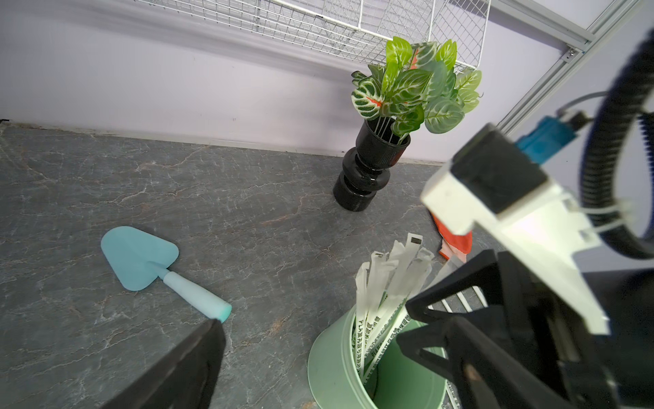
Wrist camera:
Q1. How far would the fingers have to move in a straight line to touch the teal trowel?
(a) 8.2 cm
(b) 74.8 cm
(c) 17.1 cm
(d) 35.7 cm
A1. (d) 35.7 cm

Q2. How far would the fingers have to move in a straight line to touch the mint-green cup?
(a) 4.7 cm
(b) 10.0 cm
(c) 21.2 cm
A2. (c) 21.2 cm

